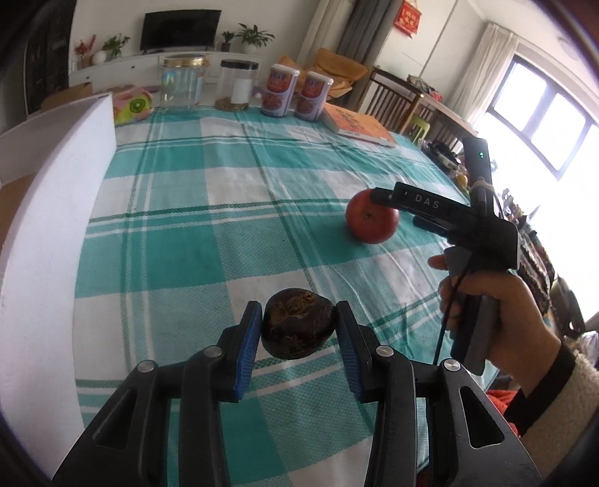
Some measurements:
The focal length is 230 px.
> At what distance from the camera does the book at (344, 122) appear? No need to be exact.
About 20 in.
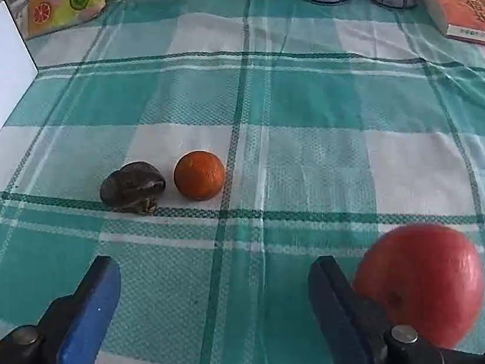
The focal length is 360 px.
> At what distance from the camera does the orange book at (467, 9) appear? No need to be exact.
About 12 in.
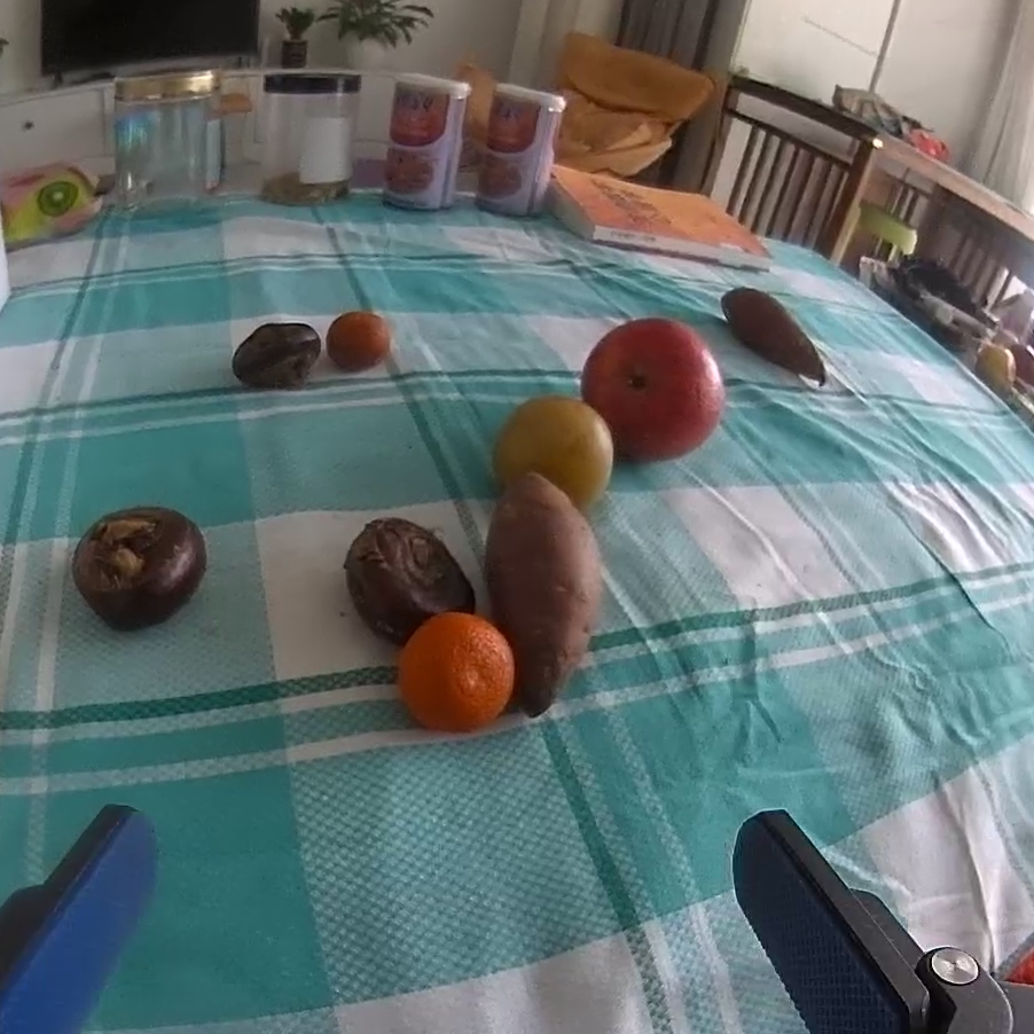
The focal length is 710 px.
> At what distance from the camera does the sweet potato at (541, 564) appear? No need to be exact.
About 9 in.
